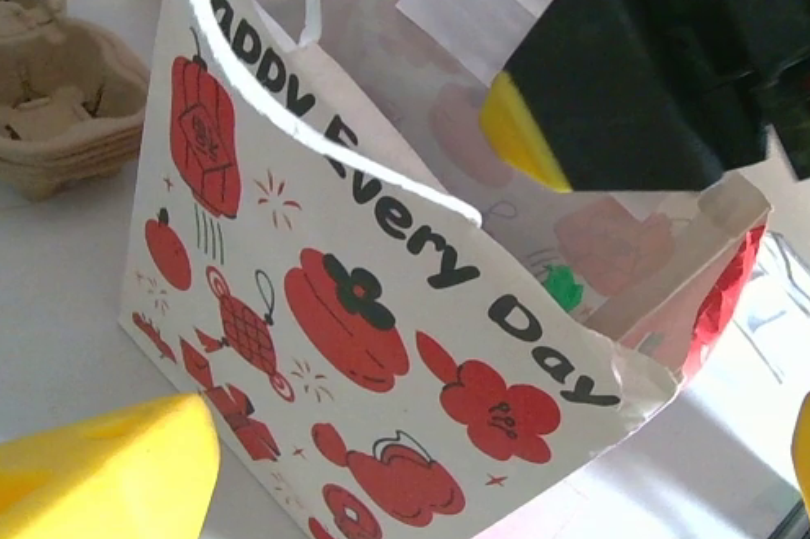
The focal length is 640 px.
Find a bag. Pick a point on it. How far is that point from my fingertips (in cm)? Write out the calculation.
Where the fingertips would meet: pixel (503, 426), depth ~ 9.4 cm
Bag: pixel (402, 384), depth ~ 21.6 cm
Ahead = object depth - fingertip depth = 21.6 - 9.4 = 12.2 cm
Right of the fingertips ~ -3.2 cm
Down from the fingertips ~ 3.2 cm
Distance = sqrt(ahead**2 + right**2 + down**2) = sqrt(12.2**2 + (-3.2)**2 + 3.2**2) = 13.0 cm
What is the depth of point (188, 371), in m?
0.33
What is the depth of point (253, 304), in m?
0.25
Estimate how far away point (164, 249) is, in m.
0.29
